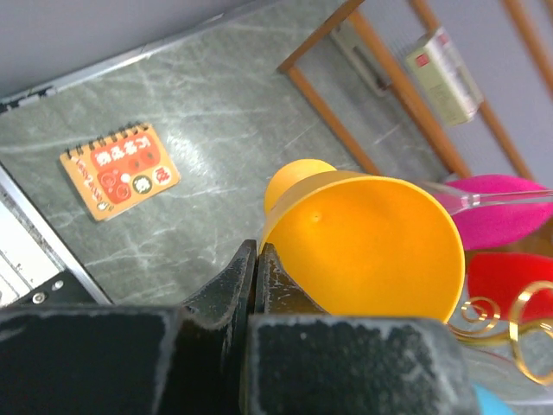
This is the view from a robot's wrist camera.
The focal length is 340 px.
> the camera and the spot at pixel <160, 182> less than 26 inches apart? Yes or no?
Yes.
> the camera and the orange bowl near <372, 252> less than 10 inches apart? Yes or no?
Yes.
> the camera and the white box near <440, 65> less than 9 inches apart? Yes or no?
No.
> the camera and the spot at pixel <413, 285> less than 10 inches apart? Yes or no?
Yes.
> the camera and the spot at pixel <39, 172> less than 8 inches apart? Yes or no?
No.
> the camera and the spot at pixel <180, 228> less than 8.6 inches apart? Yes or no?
No.
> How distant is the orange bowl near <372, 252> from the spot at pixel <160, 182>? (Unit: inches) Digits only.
11.6
